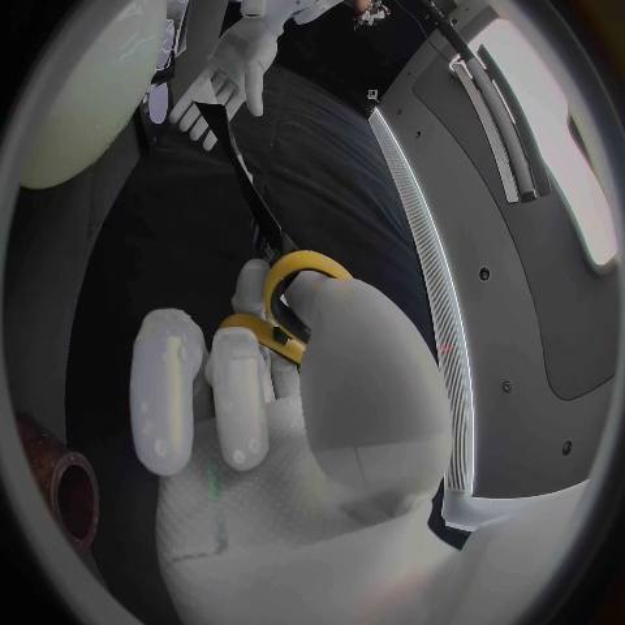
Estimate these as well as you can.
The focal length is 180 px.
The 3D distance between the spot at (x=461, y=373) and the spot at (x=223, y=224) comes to 153.6cm.
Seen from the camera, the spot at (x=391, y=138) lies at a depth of 157.7cm.
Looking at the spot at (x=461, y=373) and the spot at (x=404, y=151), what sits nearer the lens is the spot at (x=461, y=373).
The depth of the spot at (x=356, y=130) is 153.9cm.
